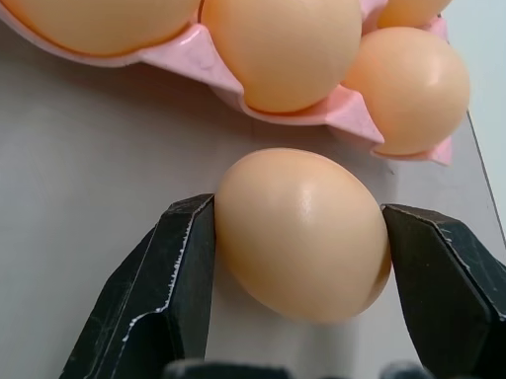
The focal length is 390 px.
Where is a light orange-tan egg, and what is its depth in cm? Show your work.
Position in the image: (410, 76)
Endpoints: (382, 30), (438, 143)
Apparent span = √((438 - 382)² + (143 - 30)²) = 126 px
Real span ≈ 3.8 cm
Distance from the camera = focal length × real span / apparent span = 390 × 3.8 / 126 = 11.8 cm
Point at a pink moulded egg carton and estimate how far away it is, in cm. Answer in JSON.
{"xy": [191, 56], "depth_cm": 7.8}
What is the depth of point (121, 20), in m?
0.07
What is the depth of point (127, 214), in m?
0.09
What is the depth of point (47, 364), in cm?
7.8
